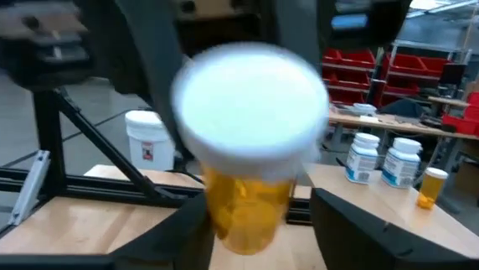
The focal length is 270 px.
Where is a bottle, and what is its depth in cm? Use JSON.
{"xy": [363, 158], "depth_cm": 46.5}
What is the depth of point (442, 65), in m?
3.985
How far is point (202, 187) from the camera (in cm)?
69.0
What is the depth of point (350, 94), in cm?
429.6
